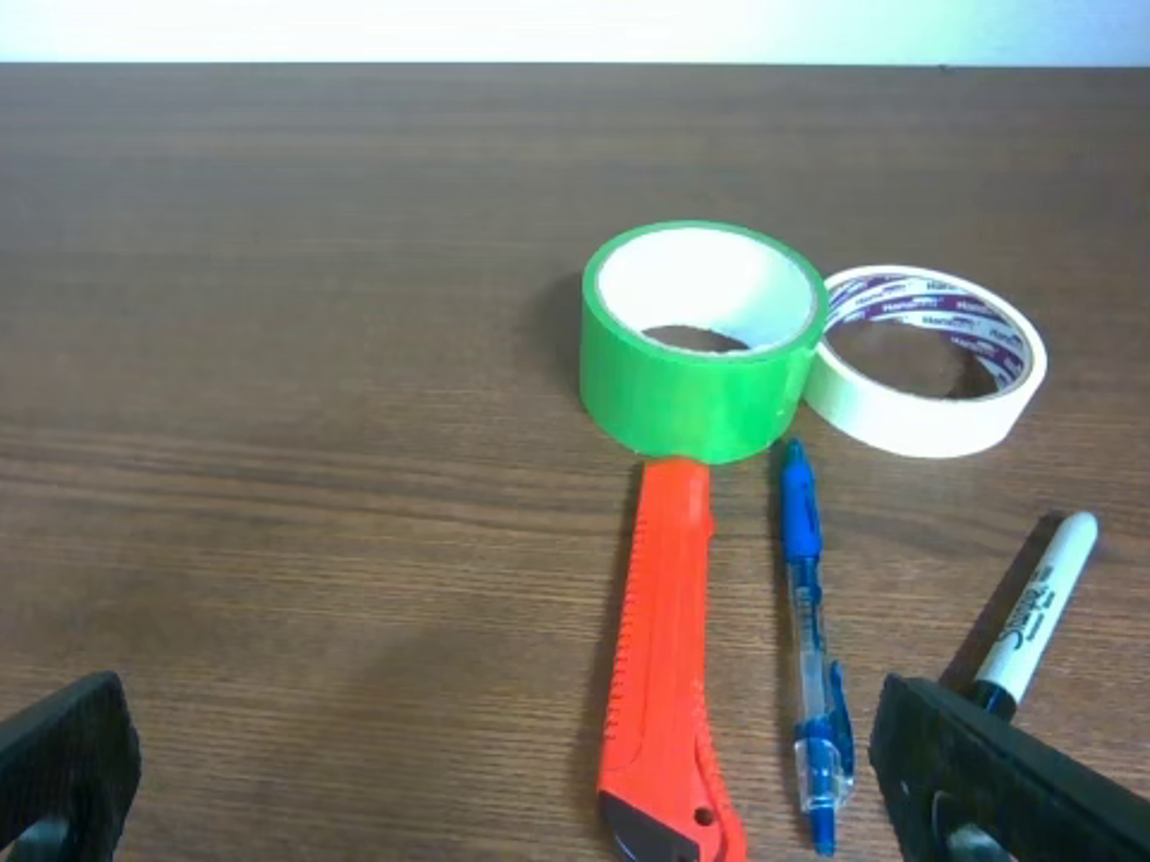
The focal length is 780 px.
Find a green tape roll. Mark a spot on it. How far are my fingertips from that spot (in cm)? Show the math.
Where the fingertips would meet: pixel (508, 714), depth ≈ 9.5 cm
Green tape roll: pixel (695, 405), depth ≈ 27.2 cm
Ahead = object depth - fingertip depth = 27.2 - 9.5 = 17.7 cm
Right of the fingertips ≈ 6.5 cm
Down from the fingertips ≈ -4.3 cm
Distance = √(ahead² + right² + down²) = √(17.7² + 6.5² + (-4.3)²) = 19.3 cm
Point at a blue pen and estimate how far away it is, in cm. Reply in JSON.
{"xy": [822, 731], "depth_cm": 21.6}
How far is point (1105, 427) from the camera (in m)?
0.30
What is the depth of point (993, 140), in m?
0.47
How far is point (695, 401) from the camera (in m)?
0.27
